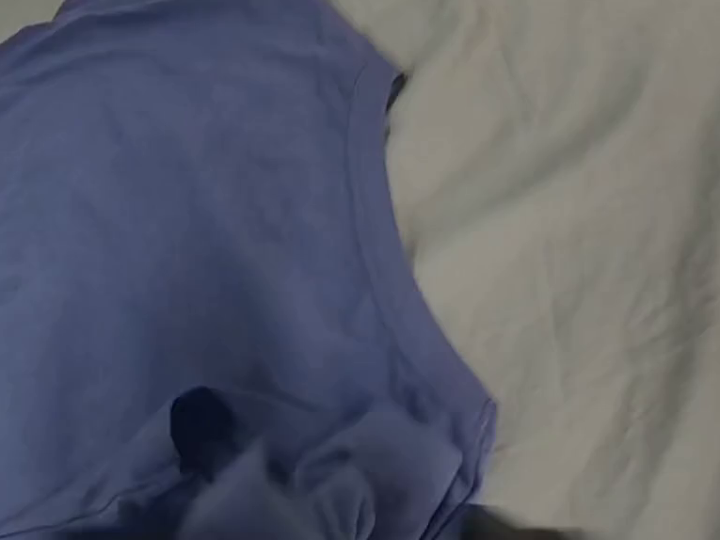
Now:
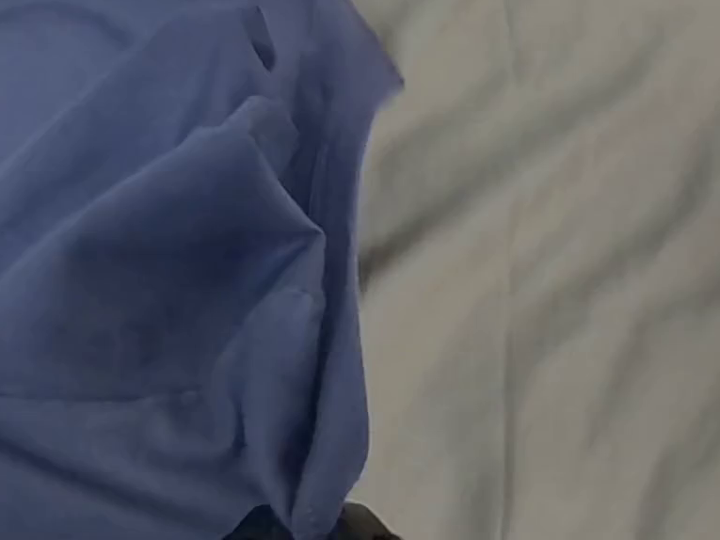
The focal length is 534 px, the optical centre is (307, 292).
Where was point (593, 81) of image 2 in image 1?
[598, 109]
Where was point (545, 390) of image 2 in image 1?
[598, 422]
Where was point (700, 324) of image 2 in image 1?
out of view
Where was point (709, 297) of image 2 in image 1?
out of view
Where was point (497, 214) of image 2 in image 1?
[527, 261]
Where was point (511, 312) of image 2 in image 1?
[555, 353]
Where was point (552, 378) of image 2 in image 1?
[603, 409]
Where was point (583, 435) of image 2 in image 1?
[640, 458]
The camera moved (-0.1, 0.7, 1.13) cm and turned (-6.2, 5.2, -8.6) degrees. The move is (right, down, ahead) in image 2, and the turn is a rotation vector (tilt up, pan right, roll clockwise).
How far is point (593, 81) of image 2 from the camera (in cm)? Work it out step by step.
In image 1: (598, 109)
Lens distortion: too large to triangulate
Depth by eye ≈ 22.1 cm
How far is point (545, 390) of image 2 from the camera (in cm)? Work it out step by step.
In image 1: (598, 422)
Lens distortion: too large to triangulate
Depth by eye ≈ 16.5 cm
